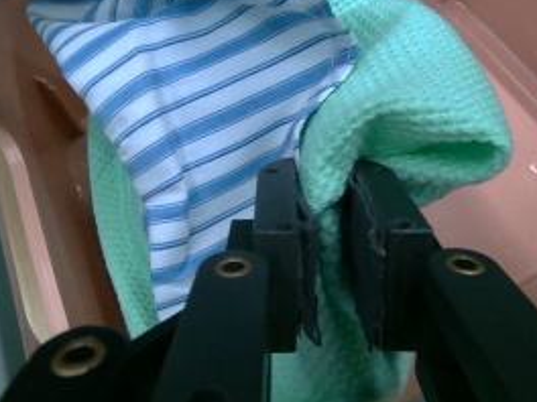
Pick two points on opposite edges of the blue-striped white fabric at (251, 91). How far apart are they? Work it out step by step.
True span: about 5.8 cm
Edges: (118, 150), (354, 47)
Span in pixels = sqrt((354 - 118)^2 + (150 - 47)^2) = 257 px
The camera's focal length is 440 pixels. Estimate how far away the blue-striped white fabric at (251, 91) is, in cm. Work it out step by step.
Distance = focal length * true span / span in pixels = 440 * 5.8 / 257 = 9.9 cm
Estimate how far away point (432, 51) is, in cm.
9.4
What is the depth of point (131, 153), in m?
0.098
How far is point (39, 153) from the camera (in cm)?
18.4
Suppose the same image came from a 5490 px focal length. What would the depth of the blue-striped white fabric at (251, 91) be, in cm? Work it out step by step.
Distance = focal length * true span / span in pixels = 5490 * 5.8 / 257 = 123.9 cm
